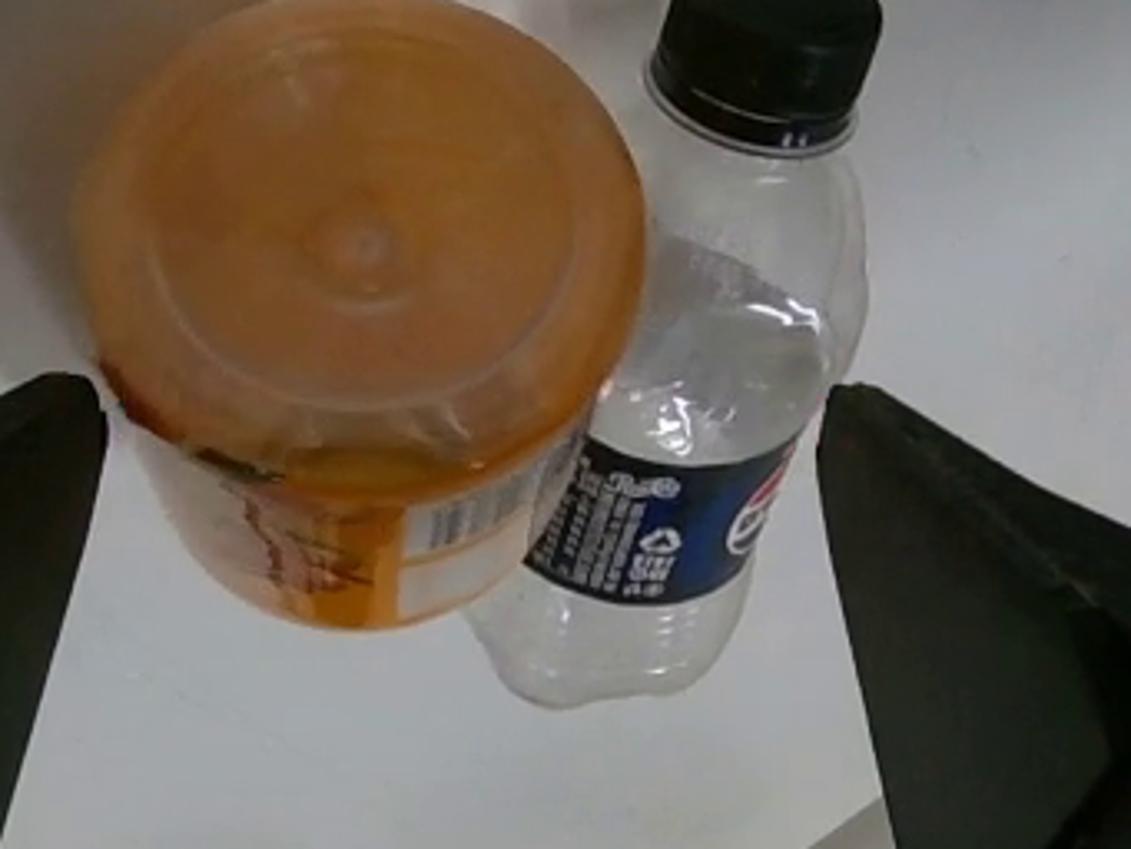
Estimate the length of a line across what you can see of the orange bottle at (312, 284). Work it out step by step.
Actual size ≈ 6.1 cm
Edges: (82, 184), (587, 403)
Size in pixels = sqrt((587 - 82)^2 + (403 - 184)^2) = 550 px
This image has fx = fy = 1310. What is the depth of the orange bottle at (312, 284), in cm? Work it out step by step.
Distance from the camera = focal length * actual size / size in pixels = 1310 * 6.1 / 550 = 14.5 cm
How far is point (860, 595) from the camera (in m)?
0.133
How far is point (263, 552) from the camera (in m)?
0.143
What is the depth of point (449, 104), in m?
0.148
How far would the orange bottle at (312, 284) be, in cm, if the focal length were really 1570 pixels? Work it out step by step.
Distance from the camera = focal length * actual size / size in pixels = 1570 * 6.1 / 550 = 17.4 cm
